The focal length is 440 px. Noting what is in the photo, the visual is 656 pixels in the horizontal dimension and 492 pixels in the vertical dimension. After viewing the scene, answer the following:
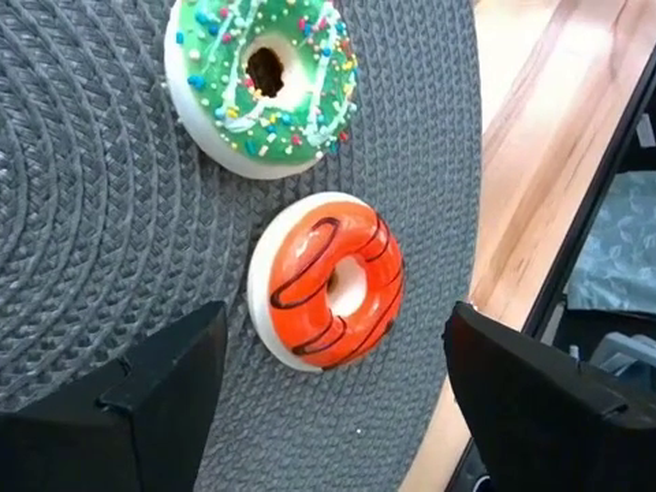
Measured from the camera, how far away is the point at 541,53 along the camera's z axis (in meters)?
0.211

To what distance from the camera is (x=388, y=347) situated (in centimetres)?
16.3

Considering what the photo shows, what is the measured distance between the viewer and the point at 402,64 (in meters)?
0.152

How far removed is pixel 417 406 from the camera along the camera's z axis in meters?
0.177

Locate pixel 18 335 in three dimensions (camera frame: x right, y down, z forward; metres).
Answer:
(-0.065, 0.019, 0.089)

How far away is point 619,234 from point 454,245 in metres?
2.219

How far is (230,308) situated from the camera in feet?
0.392

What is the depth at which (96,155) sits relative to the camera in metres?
0.094

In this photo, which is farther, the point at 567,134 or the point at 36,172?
the point at 567,134

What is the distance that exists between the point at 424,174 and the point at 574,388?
0.110m

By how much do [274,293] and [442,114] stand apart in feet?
0.327

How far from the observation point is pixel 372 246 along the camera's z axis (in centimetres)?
12.6

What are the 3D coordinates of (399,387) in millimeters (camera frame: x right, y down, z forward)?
(27, 54, 169)

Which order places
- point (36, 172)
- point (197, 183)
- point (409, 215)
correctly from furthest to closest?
point (409, 215) → point (197, 183) → point (36, 172)

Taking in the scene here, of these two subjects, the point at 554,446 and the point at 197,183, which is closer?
the point at 554,446

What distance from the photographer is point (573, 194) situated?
0.247 metres

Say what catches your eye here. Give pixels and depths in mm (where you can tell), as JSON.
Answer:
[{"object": "tiny green sprinkled donut", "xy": [260, 82], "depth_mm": 108}, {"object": "tiny red-orange donut", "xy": [327, 290]}]

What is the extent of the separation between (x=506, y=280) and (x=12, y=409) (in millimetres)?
195
